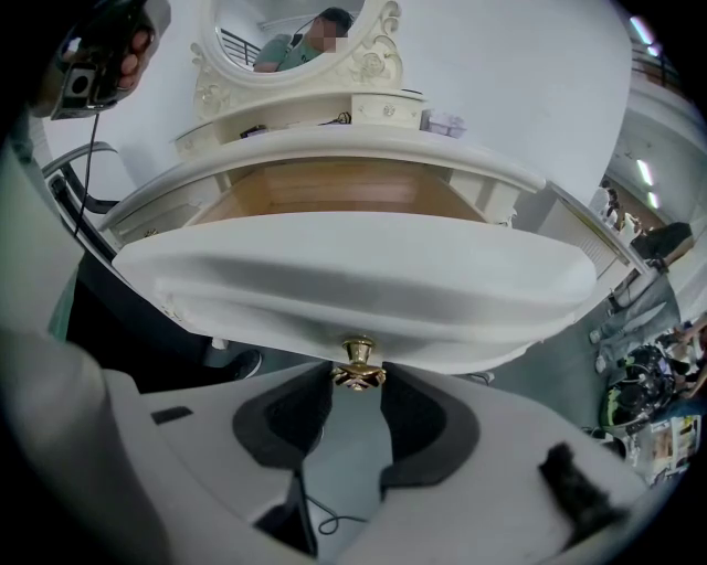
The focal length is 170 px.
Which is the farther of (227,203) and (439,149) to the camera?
(227,203)

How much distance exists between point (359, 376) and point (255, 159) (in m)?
0.239

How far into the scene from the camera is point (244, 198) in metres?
0.215

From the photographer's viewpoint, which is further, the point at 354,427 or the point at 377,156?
the point at 354,427

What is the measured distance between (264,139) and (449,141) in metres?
0.198

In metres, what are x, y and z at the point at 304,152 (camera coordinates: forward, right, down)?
(0.148, -0.055, -0.139)

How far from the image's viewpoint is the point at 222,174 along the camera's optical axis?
18.1 centimetres

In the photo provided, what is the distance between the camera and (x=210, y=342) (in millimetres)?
661

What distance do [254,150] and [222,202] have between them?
0.258 feet

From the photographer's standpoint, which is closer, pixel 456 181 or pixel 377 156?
pixel 377 156

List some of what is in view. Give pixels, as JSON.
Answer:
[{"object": "gold knob", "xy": [359, 361]}, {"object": "drawer", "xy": [355, 276]}]

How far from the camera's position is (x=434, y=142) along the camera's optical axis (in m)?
0.131

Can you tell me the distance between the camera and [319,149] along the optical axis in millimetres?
146

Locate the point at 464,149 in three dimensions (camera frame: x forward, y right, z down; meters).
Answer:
(0.132, 0.117, -0.143)

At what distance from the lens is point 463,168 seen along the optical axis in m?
0.146

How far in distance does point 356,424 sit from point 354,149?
0.716m

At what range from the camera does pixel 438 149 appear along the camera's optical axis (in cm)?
13.4

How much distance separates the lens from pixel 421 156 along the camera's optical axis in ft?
0.465
